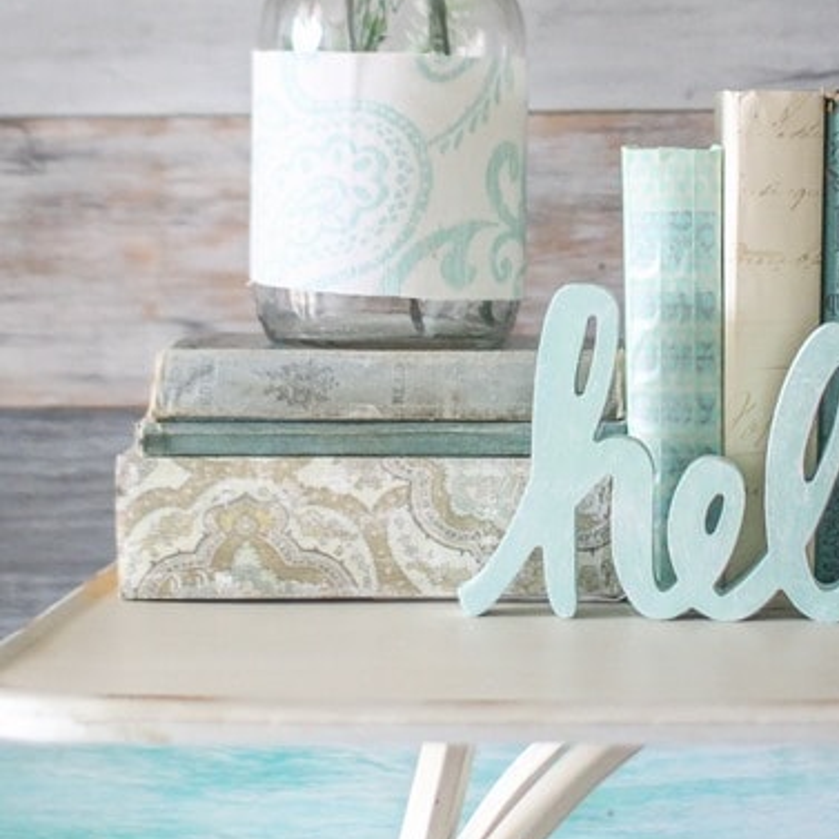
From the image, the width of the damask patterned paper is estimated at 11.8 centimeters.
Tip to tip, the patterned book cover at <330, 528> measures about 20.4 centimeters.
